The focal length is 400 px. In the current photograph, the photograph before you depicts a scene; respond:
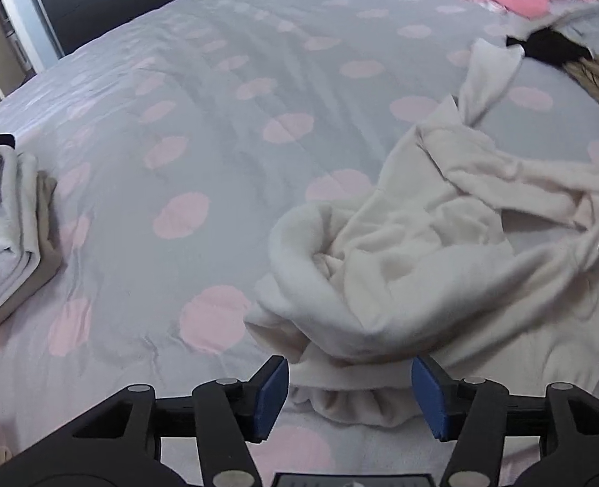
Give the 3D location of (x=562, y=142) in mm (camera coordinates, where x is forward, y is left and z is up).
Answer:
(421, -329, 135)

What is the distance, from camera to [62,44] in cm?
195.0

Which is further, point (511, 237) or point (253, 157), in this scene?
point (253, 157)

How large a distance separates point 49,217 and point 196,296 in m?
0.347

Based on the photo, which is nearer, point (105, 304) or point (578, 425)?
point (578, 425)

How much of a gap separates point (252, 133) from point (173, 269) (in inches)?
9.08

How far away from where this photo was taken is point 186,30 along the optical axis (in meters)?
0.981

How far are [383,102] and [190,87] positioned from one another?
0.374 metres

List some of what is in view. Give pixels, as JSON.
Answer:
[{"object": "crumpled cream fleece garment", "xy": [431, 243]}]

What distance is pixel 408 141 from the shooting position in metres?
0.410

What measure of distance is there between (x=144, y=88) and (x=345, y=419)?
2.462ft

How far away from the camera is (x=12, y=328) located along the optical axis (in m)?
0.409

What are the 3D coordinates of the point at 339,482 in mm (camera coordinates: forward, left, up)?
(60, -6, -41)

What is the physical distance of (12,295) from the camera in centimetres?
40.4

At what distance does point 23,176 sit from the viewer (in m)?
0.502

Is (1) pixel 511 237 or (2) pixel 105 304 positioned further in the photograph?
(2) pixel 105 304

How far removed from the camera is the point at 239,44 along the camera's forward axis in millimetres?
797

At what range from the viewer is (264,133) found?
20.99 inches
